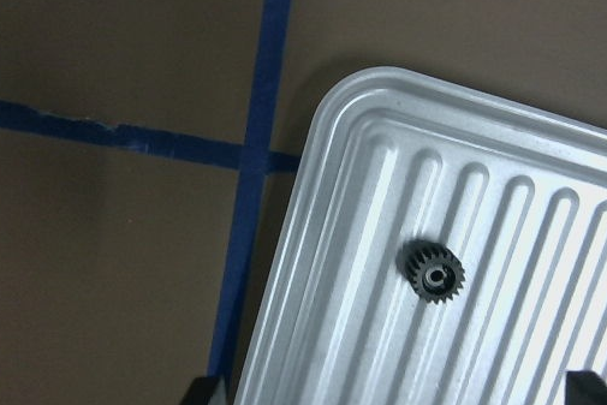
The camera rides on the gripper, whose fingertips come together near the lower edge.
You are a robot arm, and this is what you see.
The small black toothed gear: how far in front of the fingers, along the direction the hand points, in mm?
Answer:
66
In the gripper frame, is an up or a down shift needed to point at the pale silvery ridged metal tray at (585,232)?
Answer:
up
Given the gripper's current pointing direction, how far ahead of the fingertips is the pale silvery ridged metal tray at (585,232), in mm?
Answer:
77
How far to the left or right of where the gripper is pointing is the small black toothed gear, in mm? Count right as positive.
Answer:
22
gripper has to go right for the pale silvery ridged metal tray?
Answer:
Yes.
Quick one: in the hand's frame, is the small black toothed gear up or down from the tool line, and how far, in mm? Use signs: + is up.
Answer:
15
